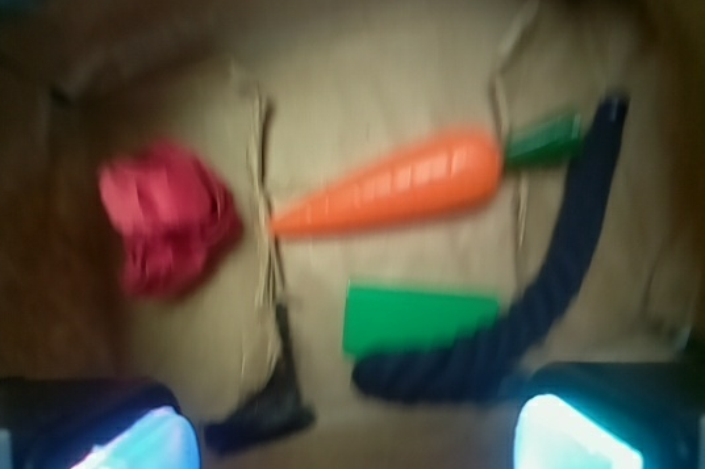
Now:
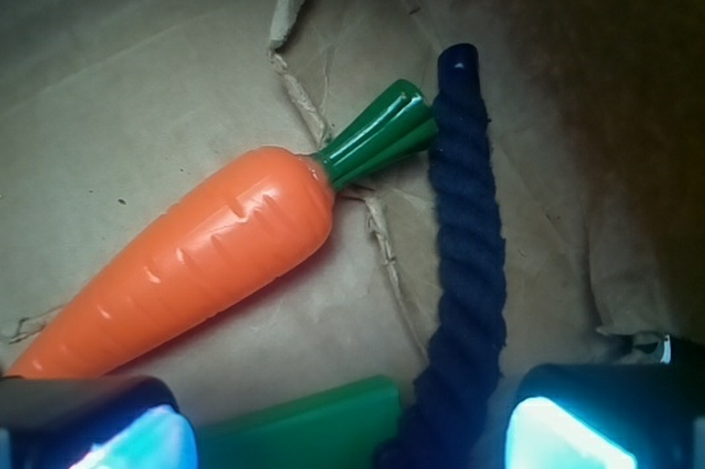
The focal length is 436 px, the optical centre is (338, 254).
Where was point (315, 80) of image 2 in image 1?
[513, 88]
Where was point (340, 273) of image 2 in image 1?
[483, 219]
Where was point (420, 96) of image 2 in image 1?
[578, 122]
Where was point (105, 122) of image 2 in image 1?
[370, 78]
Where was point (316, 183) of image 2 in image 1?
[491, 160]
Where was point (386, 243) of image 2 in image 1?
[522, 216]
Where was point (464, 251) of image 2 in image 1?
[570, 232]
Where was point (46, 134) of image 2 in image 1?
[332, 74]
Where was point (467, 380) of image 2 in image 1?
[541, 306]
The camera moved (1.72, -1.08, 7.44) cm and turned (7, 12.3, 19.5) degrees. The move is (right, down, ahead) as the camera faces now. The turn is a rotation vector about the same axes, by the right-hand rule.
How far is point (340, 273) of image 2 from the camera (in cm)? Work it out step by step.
Match in image 1: (483, 219)
Lens distortion: small
Without the rotation = (483, 219) rotated by (-7, -12.3, -19.5) degrees = (376, 243)
Disparity in x = 376 − 340 = 36 px
Pixels from centre = 376 − 338 = 38 px
Depth = (focal length × move right − pixels from centre × move ahead) ÷ disparity = (436 × 1.72 − 38 × 7.44) ÷ 36 = (749.92 − 282.72) ÷ 36 = 467.2 ÷ 36 = 13.0 cm
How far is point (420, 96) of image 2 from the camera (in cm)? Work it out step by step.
Match in image 1: (578, 122)
Lens distortion: too large to triangulate
Depth ≈ 11.3 cm
